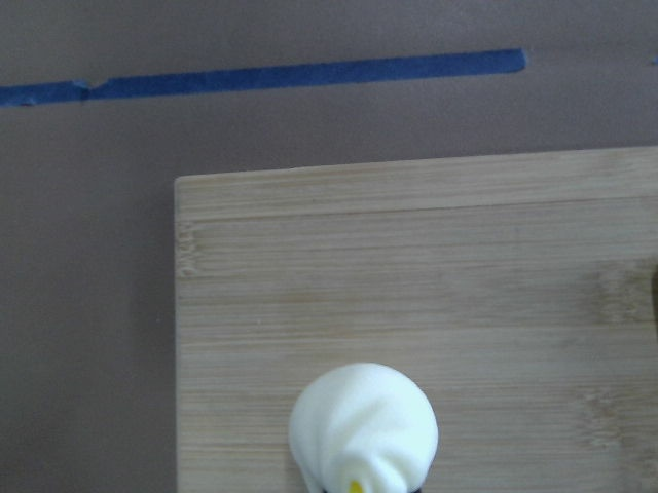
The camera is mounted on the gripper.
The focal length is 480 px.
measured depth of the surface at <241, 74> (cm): 21
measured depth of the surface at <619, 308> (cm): 18
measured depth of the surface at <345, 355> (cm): 18
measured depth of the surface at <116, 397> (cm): 21
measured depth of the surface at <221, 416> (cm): 19
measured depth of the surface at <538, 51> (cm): 20
